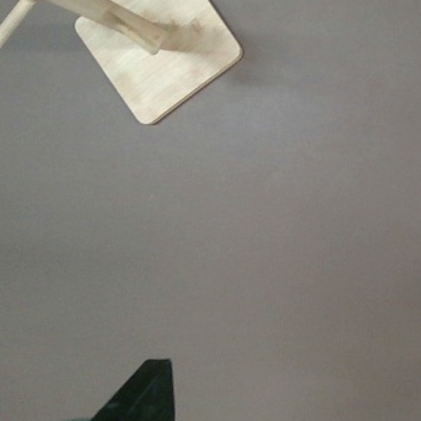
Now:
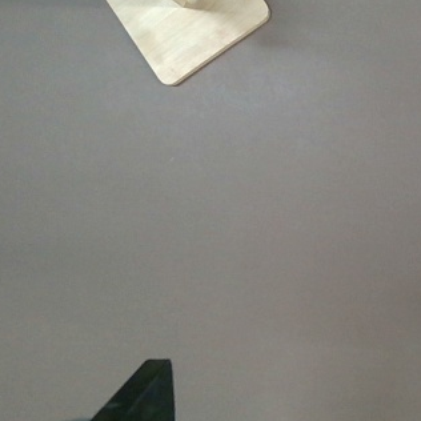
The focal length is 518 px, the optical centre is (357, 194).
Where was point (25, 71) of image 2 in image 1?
[11, 113]
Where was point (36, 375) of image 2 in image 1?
[28, 406]
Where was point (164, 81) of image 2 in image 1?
[142, 121]
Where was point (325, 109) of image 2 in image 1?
[299, 144]
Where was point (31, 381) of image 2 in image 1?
[23, 412]
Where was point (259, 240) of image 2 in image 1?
[237, 273]
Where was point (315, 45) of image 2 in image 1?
[286, 82]
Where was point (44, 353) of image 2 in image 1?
[35, 385]
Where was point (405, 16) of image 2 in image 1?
[374, 51]
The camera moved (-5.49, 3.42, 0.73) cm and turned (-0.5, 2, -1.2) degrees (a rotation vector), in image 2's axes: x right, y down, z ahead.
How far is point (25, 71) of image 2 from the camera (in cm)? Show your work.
Match in image 1: (11, 113)
Lens distortion: small
With the camera's turn undone = (11, 113) rotated by (0.5, -2, 1.2) degrees = (-14, 99)
Disparity in x = -14 - 25 = -39 px
Pixels from centre = -14 - 357 = -371 px
Depth = (focal length · move right - pixels from centre · move ahead) / disparity = (518 · (-5.49) - (-371) · 0.73) / (-39) = (-2843.82 - (-270.83)) / (-39) = -2572.99 / (-39) = 66.0 cm
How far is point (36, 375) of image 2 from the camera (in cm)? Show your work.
Match in image 1: (28, 406)
Lens distortion: too large to triangulate
Depth ≈ 68.4 cm
